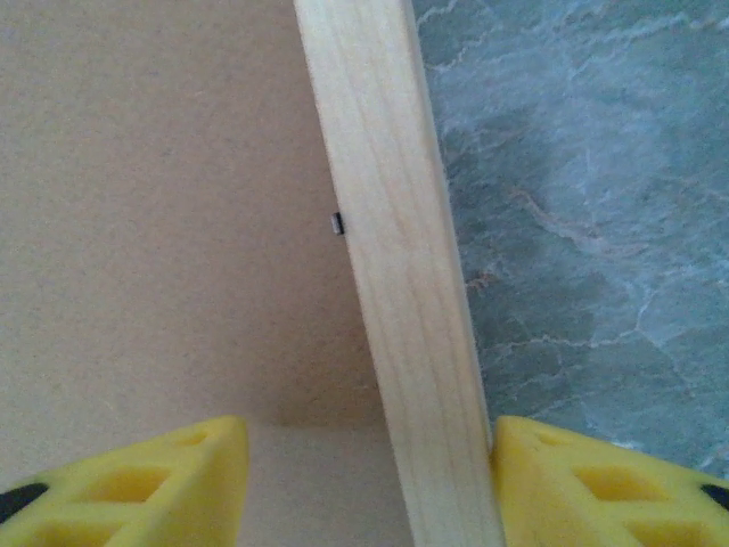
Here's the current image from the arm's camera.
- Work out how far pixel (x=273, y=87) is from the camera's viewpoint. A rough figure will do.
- It's roughly 10 centimetres from the lens.
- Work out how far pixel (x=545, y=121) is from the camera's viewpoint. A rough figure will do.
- It's roughly 9 centimetres from the lens.
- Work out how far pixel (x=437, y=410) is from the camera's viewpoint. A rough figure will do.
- It's roughly 9 centimetres from the lens.
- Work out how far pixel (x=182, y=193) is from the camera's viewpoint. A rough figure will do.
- It's roughly 11 centimetres from the lens.
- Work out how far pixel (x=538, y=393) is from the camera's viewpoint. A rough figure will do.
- It's roughly 11 centimetres from the lens.
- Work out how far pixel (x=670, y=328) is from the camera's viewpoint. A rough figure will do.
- It's roughly 10 centimetres from the lens.
